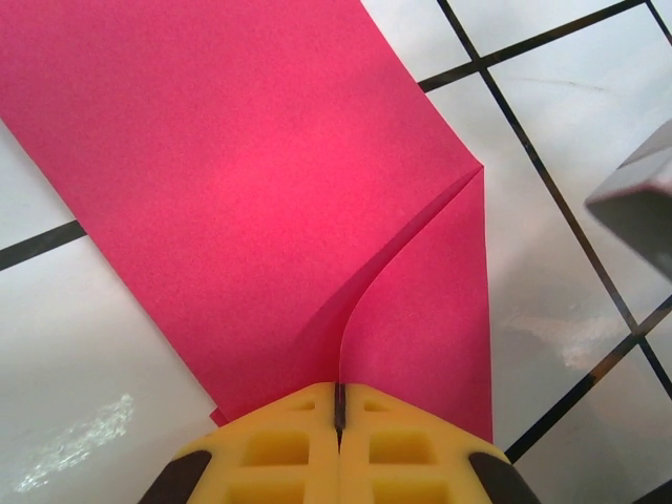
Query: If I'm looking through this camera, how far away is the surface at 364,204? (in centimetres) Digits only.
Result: 11.0
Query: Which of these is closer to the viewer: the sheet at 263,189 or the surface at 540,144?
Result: sheet at 263,189
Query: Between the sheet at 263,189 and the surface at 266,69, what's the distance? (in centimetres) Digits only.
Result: 3.4
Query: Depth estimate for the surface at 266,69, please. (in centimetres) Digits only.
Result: 11.0
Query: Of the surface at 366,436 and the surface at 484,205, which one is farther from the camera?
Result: surface at 484,205
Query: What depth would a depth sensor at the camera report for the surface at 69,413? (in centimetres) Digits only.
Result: 8.1
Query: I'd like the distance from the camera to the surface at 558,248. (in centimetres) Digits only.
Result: 12.8
